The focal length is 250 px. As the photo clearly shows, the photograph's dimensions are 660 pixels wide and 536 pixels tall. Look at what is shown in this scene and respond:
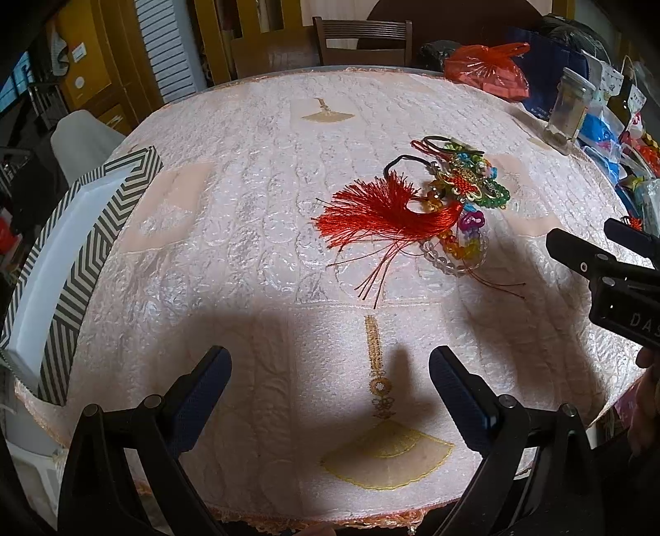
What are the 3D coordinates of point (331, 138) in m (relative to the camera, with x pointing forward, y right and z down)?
(0.267, 0.001, -0.163)

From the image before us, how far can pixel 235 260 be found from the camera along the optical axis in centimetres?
17.9

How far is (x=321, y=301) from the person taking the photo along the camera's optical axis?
159 millimetres

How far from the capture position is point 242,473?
103mm

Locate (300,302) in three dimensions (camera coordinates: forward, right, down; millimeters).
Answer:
(159, -18, 16)

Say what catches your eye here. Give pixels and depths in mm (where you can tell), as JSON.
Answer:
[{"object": "red tassel", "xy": [384, 215], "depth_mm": 194}, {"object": "pink tablecloth", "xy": [248, 215], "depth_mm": 204}, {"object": "jewelry", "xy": [446, 206], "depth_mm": 188}, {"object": "striped box", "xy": [83, 253]}]

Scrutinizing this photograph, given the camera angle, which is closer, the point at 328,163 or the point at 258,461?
the point at 258,461

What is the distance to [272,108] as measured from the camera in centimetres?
34.0

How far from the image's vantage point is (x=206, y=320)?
15.4cm

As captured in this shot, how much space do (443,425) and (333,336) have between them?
85 millimetres

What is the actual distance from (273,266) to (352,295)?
0.059 meters

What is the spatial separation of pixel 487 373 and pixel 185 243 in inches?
9.77

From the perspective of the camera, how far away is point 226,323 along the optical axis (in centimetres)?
15.3

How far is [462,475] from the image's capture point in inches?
3.78

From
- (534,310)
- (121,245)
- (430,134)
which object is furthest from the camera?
(430,134)

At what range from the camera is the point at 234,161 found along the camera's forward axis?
25.4 centimetres

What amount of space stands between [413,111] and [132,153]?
1.380 ft

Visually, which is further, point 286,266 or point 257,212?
point 257,212
